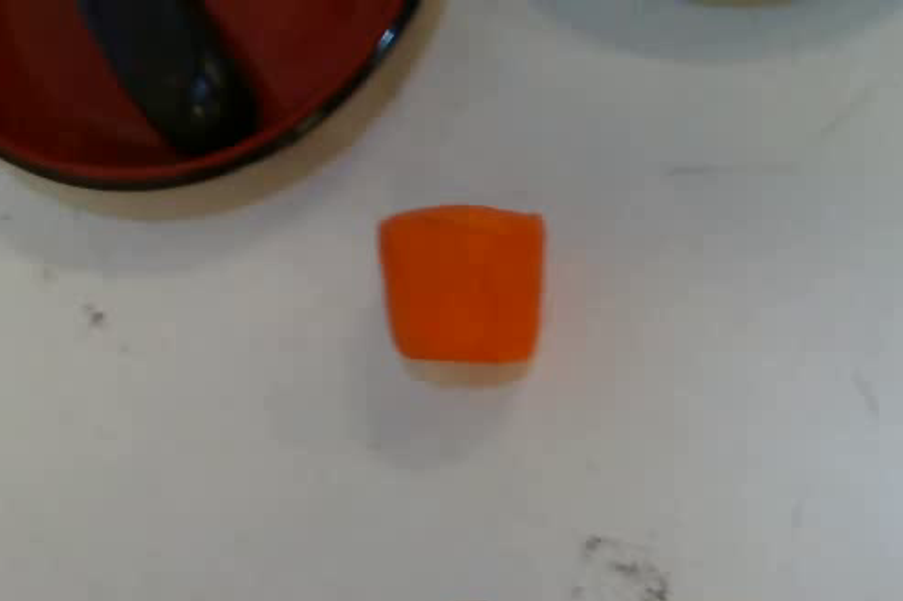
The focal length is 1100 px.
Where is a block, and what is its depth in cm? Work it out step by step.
Position in the image: (464, 283)
Opposite edges: (385, 295), (543, 295)
Size in the image = 543 − 385 = 158 px
Actual size ≈ 5.4 cm
Depth = focal length × actual size / size in the image = 1100 × 5.4 / 158 = 37.6 cm
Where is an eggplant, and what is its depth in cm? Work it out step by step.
Position in the image: (180, 83)
Opposite edges: (123, 90), (219, 33)
Size in the image = √((219 − 123)² + (90 − 33)²) = 112 px
Actual size ≈ 4.0 cm
Depth = focal length × actual size / size in the image = 1100 × 4.0 / 112 = 39.3 cm
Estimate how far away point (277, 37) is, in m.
0.435
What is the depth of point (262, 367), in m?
0.434
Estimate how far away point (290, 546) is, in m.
0.426
